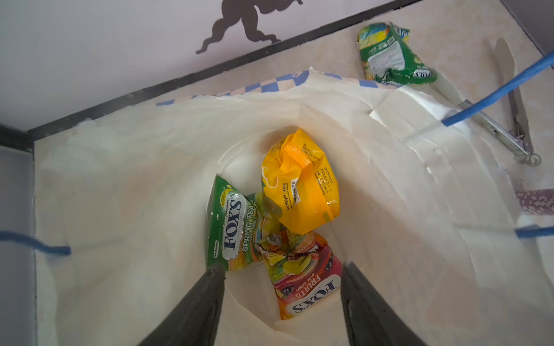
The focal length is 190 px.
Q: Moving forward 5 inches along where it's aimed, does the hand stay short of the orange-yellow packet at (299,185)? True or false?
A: true
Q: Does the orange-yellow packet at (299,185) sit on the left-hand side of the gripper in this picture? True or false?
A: false
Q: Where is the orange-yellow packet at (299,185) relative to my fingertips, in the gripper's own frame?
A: 1.1 inches right / 2.3 inches down / 6.8 inches forward
